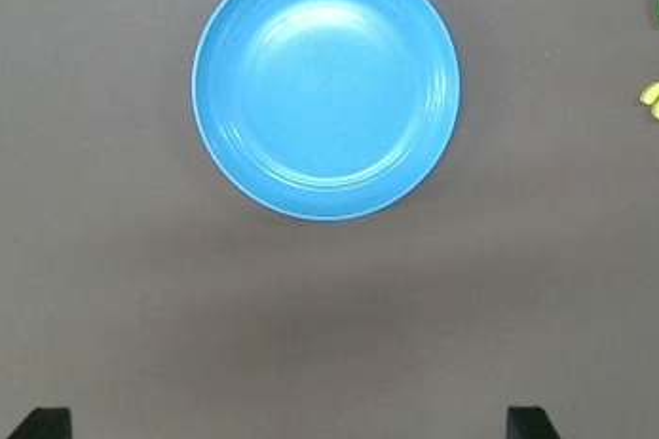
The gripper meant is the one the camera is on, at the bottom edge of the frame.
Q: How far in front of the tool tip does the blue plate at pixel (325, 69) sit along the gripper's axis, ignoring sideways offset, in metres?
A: It's 0.404 metres.
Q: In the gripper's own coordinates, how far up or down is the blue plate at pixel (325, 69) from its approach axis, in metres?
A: It's 0.085 metres up in the gripper's frame.
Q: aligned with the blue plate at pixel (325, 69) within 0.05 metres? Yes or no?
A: No.
